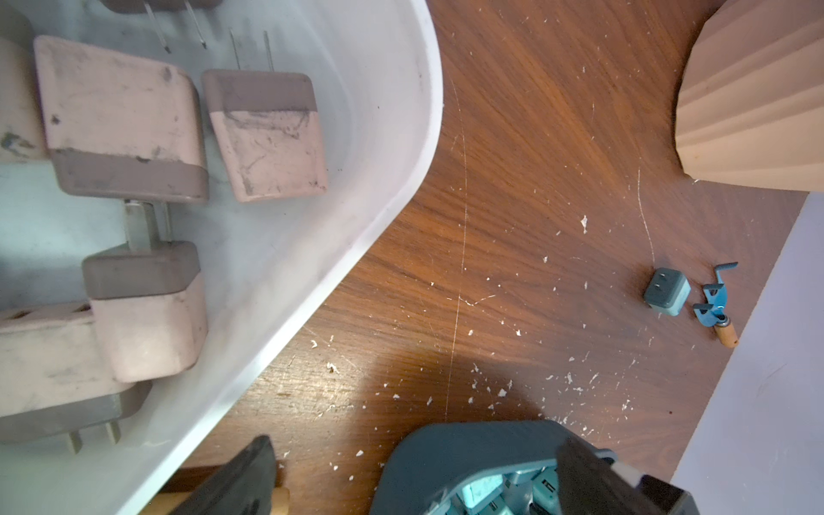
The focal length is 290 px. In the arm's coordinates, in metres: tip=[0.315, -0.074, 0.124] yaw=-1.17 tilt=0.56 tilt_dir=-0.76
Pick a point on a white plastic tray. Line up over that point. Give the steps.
White plastic tray: at (279, 251)
Where the gripper would land: (331, 319)
Error right in the picture: about -0.026 m
Error up in the picture: about 0.044 m
Picture right, in the arm's axes = (cos(yaw), sin(yaw)) = (cos(-1.17), sin(-1.17)) = (0.390, -0.921)
Picture up, in the arm's axes = (-sin(yaw), cos(yaw)) = (0.921, 0.390)
Move = error right * picture right + error up * picture up = -0.026 * (0.390, -0.921) + 0.044 * (0.921, 0.390) = (0.030, 0.041) m
Goal = tip + move = (0.315, -0.074) + (0.030, 0.041) = (0.345, -0.033) m
Distance to move = sqrt(0.030^2 + 0.041^2) = 0.051 m
Lined up before the move (within 0.02 m)? 0.051 >= 0.02, so no
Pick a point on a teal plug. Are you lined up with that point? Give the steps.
Teal plug: at (667, 290)
Where the gripper would land: (331, 319)
Error right in the picture: about 0.370 m
Error up in the picture: about -0.032 m, after correcting for the viewing angle (in raw pixels, the point is above the landing spot)
Picture right, in the arm's axes = (cos(yaw), sin(yaw)) = (cos(-1.17), sin(-1.17)) = (0.390, -0.921)
Picture up, in the arm's axes = (-sin(yaw), cos(yaw)) = (0.921, 0.390)
Move = error right * picture right + error up * picture up = 0.370 * (0.390, -0.921) + (-0.032) * (0.921, 0.390) = (0.115, -0.353) m
Goal = tip + move = (0.315, -0.074) + (0.115, -0.353) = (0.430, -0.427) m
Distance to move = sqrt(0.115^2 + (-0.353)^2) = 0.371 m
Lined up (within 0.02 m)? 0.371 >= 0.02, so no
